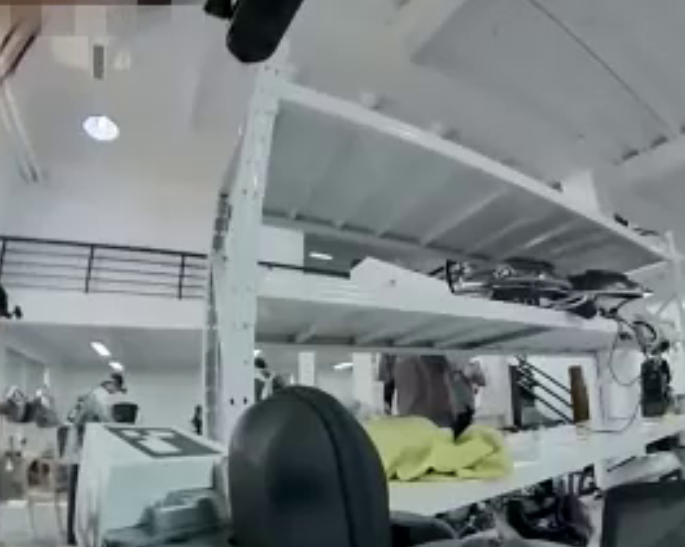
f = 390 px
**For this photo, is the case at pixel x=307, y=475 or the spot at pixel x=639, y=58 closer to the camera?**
The case at pixel x=307, y=475.

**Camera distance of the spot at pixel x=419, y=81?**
7.4 ft.

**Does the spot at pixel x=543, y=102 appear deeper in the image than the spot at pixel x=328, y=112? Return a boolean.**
True

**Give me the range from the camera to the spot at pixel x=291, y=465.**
0.4 ft.

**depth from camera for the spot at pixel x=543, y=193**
3.9 ft.

